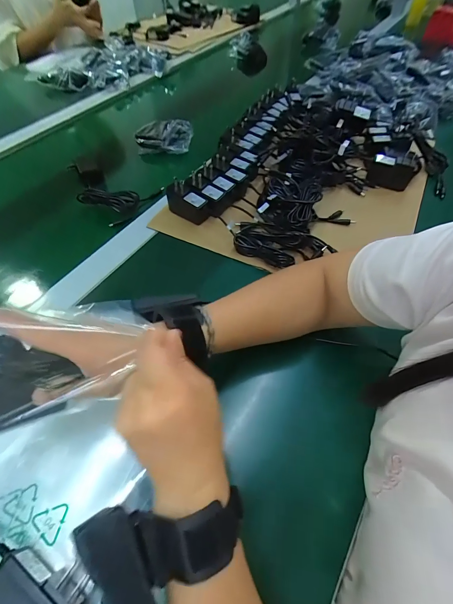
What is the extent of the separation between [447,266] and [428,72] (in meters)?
0.770

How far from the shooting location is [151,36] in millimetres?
1041

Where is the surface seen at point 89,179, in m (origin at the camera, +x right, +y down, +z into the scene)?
(-0.270, -0.242, 0.582)

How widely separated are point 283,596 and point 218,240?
40.3 cm

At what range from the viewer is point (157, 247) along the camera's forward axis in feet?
1.584

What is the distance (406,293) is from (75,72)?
1006 millimetres

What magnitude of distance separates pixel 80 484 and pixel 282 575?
0.639ft

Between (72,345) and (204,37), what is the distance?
141.0 cm

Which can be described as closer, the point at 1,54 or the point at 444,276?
the point at 444,276

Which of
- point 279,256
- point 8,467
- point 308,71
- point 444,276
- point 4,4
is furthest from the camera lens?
point 4,4

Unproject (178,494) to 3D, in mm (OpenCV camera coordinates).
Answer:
(-31, 122, 188)

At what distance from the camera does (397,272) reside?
243 millimetres

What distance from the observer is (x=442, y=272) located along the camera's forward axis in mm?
214

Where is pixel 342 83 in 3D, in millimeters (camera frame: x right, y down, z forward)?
(247, -465, 631)

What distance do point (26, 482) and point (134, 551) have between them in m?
0.170

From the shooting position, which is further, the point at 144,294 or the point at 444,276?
the point at 144,294

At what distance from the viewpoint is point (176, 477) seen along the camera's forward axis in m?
0.189

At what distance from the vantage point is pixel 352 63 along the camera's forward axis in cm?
72.8

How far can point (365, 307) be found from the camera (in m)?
0.276

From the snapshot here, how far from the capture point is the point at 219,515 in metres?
0.189

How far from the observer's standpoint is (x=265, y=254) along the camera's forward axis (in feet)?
1.390

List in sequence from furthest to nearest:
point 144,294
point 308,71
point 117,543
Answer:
point 308,71 > point 144,294 > point 117,543
